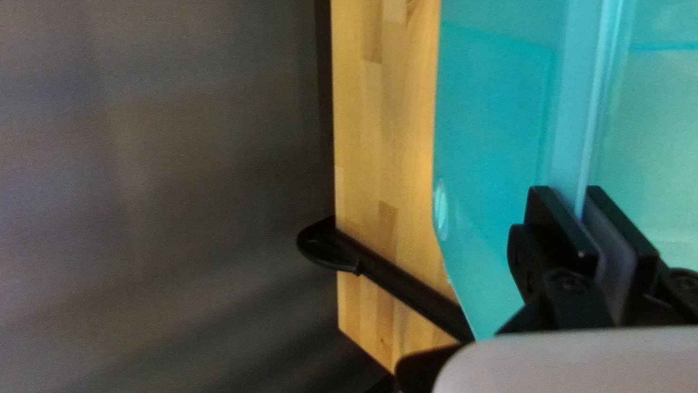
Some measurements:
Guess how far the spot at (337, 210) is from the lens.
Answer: 58.3 cm
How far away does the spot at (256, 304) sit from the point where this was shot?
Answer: 74.0 cm
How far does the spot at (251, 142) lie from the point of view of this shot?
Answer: 65.3 cm
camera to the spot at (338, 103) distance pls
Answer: 51.8 cm
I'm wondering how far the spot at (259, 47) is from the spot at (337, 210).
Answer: 22.3 cm
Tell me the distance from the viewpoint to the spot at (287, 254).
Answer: 74.8 cm
